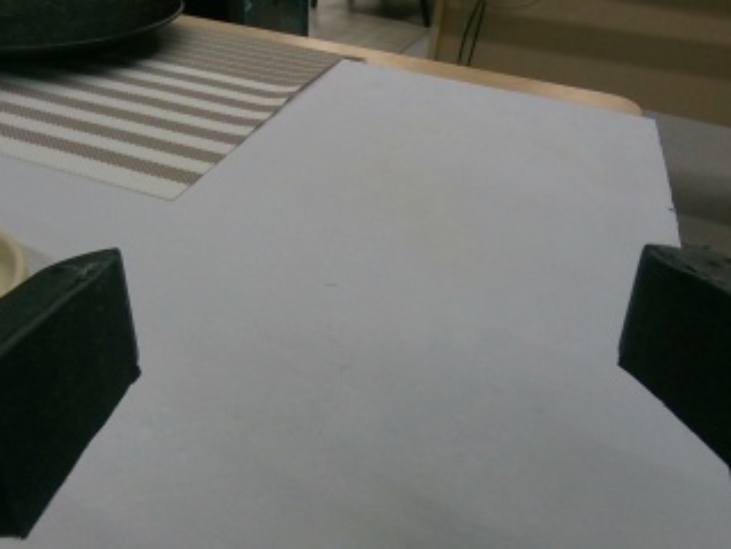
depth margin the plate seen at (19, 26) over the spot at pixel (167, 515) (inches): 9.4
the spot at pixel (193, 348) z-depth (inches): 6.4
the spot at pixel (145, 355) depth value (inches): 6.3
far object the spot at pixel (318, 406) vs the spot at pixel (33, 129): spot at pixel (33, 129)
3D dist the spot at pixel (318, 406) to the plate seen at (19, 26) (inches): 15.7
measured distance the spot at pixel (595, 131) to the spot at pixel (33, 129) (inches): 13.1
deeper object, the spot at pixel (286, 321) vs the spot at pixel (595, 131): spot at pixel (595, 131)
